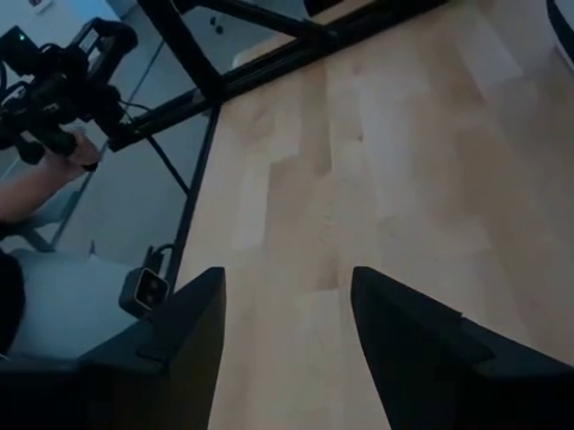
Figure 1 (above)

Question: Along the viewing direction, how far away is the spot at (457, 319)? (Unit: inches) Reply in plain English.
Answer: The camera is separated from the spot at (457, 319) by 3.0 in.

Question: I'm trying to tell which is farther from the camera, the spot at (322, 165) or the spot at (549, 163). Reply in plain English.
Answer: Seen from the camera, of the spot at (322, 165) and the spot at (549, 163) the further one is the spot at (322, 165).

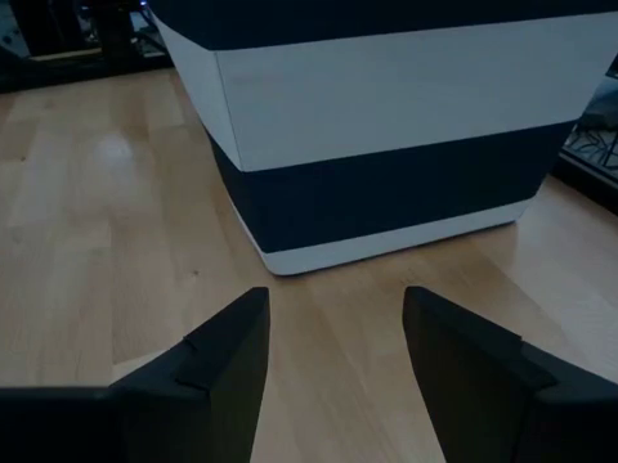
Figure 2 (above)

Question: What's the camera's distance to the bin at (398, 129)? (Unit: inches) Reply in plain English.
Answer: The bin at (398, 129) lies at roughly 9.3 in from the camera.

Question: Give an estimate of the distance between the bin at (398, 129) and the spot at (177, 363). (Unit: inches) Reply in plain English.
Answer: The straight-line distance between the bin at (398, 129) and the spot at (177, 363) is 8.0 in.

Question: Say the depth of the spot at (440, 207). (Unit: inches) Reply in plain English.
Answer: The camera depth at the spot at (440, 207) is 11.6 in.

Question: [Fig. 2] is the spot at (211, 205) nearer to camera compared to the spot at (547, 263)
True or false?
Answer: false

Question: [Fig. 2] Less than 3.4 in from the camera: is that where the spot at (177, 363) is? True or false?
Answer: true

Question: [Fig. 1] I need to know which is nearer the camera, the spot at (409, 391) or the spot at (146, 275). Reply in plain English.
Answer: Weighing the spot at (409, 391) against the spot at (146, 275) for camera distance, the nearer is the spot at (409, 391).

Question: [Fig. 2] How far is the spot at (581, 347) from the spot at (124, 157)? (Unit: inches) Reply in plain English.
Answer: A straight line from the spot at (581, 347) to the spot at (124, 157) would be 17.5 in long.

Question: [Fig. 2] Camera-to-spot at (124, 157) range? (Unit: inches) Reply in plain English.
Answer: Measured from the camera, the spot at (124, 157) is 17.8 in away.

